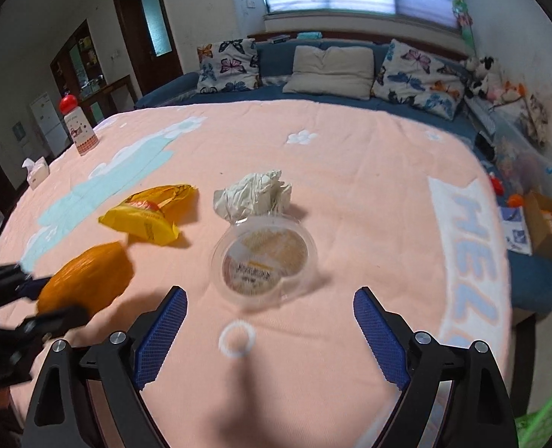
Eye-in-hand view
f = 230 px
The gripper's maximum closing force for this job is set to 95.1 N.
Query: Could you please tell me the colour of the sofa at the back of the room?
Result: Dark blue
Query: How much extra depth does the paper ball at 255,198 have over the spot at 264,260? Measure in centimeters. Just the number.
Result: 3
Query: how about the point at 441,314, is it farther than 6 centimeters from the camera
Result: Yes
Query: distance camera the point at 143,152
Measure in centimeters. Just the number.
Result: 38
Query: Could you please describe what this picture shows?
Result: A robot's gripper reaches over a table holding a crumpled whitish item, a round clear-looking item and some yellow and orange objects, with a cushioned sofa in the background.
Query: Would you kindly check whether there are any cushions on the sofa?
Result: Yes, there are.
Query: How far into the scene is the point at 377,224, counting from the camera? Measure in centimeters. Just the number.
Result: 20
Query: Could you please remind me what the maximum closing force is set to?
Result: The maximum closing force is set to 95.1 N.
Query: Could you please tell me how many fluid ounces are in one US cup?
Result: 8 fluid ounces
